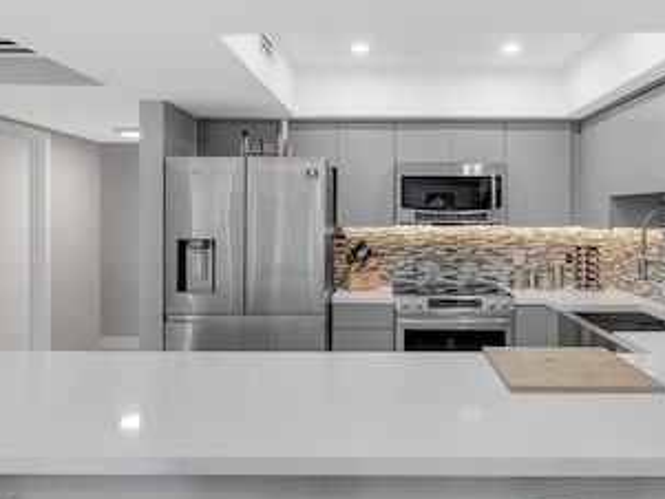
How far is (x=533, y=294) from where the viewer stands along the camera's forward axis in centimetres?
441

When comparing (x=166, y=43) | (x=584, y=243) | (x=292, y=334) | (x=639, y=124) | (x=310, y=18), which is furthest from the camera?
(x=584, y=243)

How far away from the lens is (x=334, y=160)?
4.60m

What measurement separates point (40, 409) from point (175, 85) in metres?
1.98

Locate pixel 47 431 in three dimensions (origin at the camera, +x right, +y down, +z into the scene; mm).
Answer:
(-668, 431, 1708)

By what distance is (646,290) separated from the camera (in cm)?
401

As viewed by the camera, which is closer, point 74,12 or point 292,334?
point 74,12

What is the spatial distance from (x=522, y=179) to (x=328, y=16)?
2669 mm

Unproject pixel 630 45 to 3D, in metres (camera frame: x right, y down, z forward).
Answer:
(1.46, -1.00, 3.10)

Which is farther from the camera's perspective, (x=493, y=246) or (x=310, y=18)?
(x=493, y=246)

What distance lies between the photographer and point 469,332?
4.09 meters

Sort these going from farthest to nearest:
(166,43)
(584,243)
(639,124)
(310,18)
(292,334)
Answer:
1. (584,243)
2. (292,334)
3. (639,124)
4. (166,43)
5. (310,18)

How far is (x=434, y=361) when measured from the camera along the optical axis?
2392 mm

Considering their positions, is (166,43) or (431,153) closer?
(166,43)

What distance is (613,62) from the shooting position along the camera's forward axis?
3.35 m

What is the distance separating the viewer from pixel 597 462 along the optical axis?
142 centimetres

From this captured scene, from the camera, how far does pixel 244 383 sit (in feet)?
7.04

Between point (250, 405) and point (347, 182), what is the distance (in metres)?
2.86

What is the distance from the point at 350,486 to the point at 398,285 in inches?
123

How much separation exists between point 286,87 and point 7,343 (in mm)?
3095

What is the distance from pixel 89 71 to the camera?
10.3 feet

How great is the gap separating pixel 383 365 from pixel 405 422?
66 centimetres

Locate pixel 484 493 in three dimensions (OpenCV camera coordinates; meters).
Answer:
(0.42, 0.66, 1.81)
